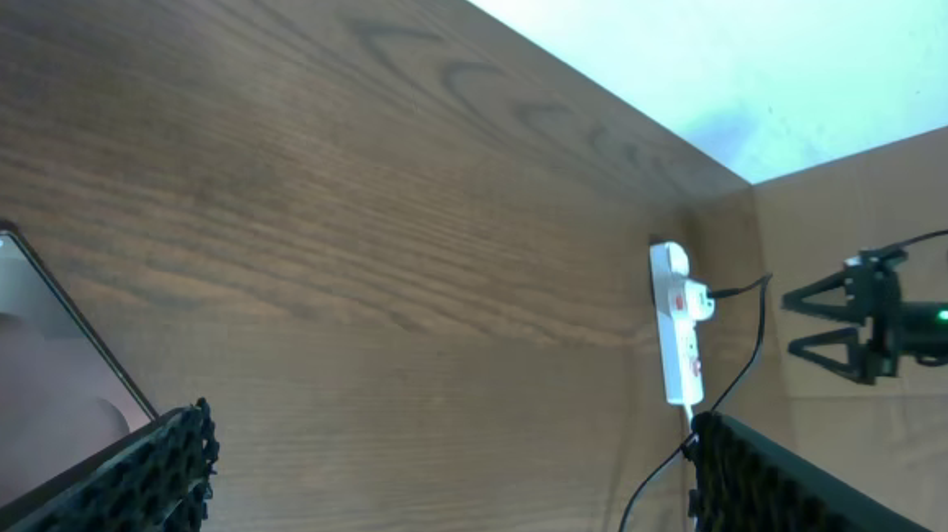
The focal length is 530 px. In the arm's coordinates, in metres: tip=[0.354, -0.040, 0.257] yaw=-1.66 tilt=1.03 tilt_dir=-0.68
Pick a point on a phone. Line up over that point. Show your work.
Phone: pixel (43, 401)
Where the gripper would land: (124, 436)
Gap right in the image ≈ -0.039 m
Gap up in the image ≈ 0.016 m
Image right, in the arm's axes = (cos(yaw), sin(yaw)) = (cos(-1.66), sin(-1.66)) = (-0.089, -0.996)
Image up, in the arm's axes = (-sin(yaw), cos(yaw)) = (0.996, -0.089)
Move = gap right × image right + gap up × image up = -0.039 × (-0.089, -0.996) + 0.016 × (0.996, -0.089) = (0.019, 0.037) m
Goal = tip + move = (0.354, -0.040) + (0.019, 0.037) = (0.373, -0.003) m
Distance to move = √(0.019² + 0.037²) = 0.042 m
Lined up to begin with (within 0.02 m)? 0.042 ≥ 0.02, so no
